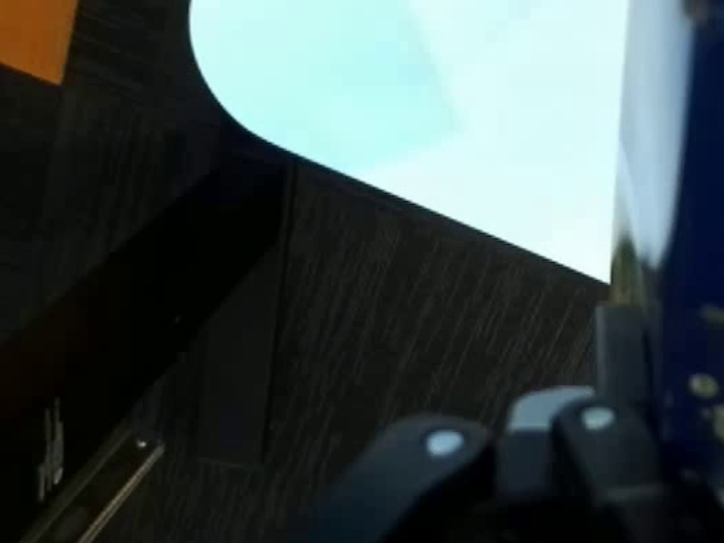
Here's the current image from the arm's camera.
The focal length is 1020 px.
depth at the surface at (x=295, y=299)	111.3 cm
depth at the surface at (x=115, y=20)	104.3 cm
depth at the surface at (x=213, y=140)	107.2 cm
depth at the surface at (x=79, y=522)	45.9 cm
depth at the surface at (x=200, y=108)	106.2 cm
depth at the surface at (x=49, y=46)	106.8 cm
